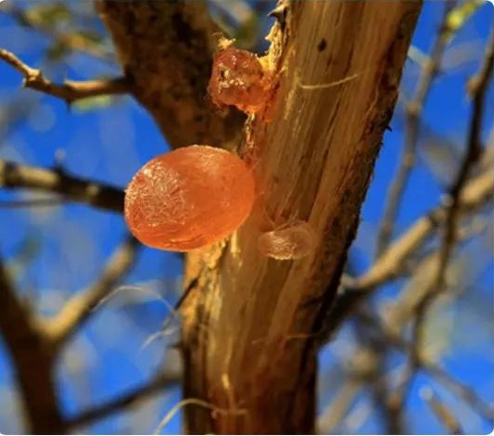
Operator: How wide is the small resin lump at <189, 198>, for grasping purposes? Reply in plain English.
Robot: 2.8 cm wide.
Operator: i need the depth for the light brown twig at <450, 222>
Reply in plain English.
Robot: That's 38.2 cm.
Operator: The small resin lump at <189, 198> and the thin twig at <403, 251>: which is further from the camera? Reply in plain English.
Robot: The thin twig.
